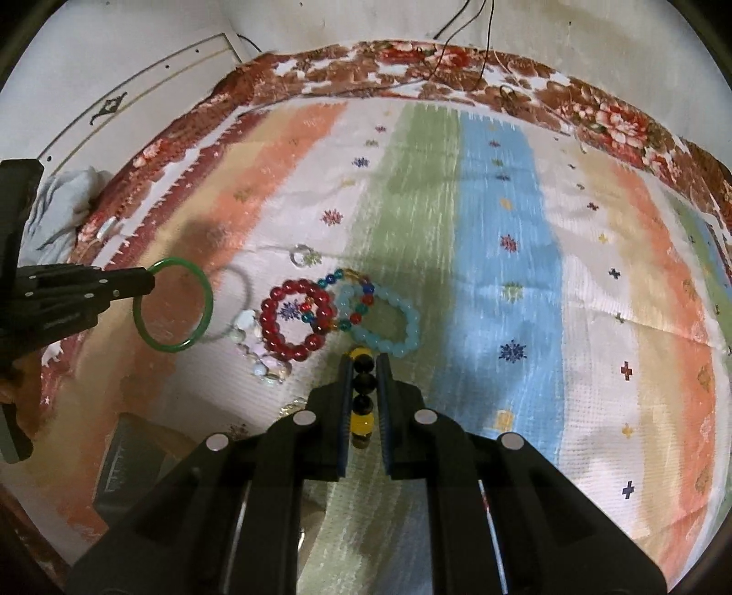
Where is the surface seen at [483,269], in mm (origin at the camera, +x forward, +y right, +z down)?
(247, 110, -25)

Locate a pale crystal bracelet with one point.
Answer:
(261, 362)

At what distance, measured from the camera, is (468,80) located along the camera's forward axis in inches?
20.69

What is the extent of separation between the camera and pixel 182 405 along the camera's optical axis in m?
0.19

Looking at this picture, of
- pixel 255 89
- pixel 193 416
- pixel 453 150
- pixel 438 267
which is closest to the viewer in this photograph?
pixel 193 416

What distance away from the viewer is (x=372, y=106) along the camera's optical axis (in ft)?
1.51

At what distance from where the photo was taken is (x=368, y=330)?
226mm

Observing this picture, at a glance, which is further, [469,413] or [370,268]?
[370,268]

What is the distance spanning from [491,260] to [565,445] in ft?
0.60

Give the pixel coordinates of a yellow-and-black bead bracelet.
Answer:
(362, 421)

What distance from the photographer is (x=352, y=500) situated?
0.517 ft

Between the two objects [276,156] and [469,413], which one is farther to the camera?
[276,156]

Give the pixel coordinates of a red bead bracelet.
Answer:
(271,310)

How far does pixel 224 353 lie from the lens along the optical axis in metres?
0.22

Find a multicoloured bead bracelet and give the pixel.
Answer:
(362, 293)

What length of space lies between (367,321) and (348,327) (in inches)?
0.62

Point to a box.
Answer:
(133, 453)

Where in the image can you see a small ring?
[301,254]

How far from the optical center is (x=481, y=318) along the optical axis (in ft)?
0.72

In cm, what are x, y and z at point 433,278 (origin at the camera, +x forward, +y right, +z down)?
(24.7, 6.1, -1.6)

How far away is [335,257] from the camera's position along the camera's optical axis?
26.8 centimetres

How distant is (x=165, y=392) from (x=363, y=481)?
0.620 feet

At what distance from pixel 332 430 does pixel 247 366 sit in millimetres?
167
